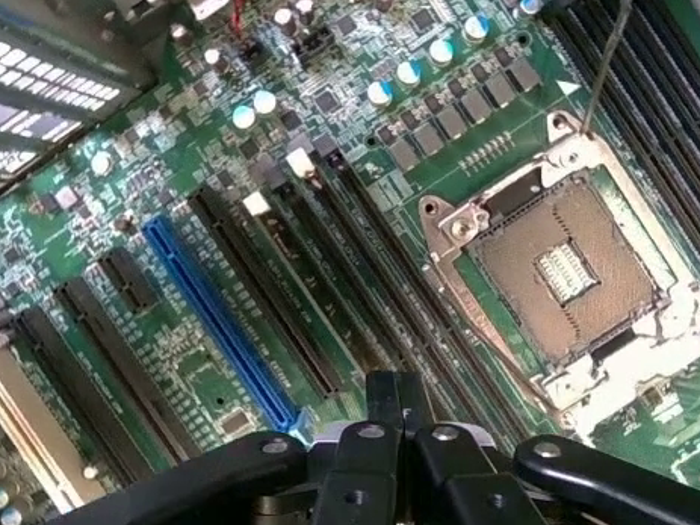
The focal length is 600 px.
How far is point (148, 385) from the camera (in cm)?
22.5
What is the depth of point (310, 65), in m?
0.22
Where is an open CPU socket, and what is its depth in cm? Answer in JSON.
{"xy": [563, 268], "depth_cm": 21.8}
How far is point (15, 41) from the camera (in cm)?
14.4
